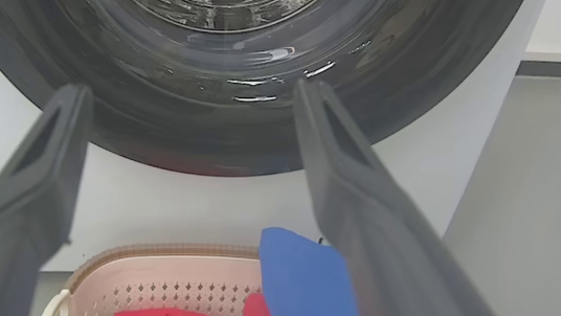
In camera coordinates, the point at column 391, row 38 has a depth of 47.8 cm.
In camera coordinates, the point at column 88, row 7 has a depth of 43.6 cm.
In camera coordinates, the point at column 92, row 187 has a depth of 56.4 cm.
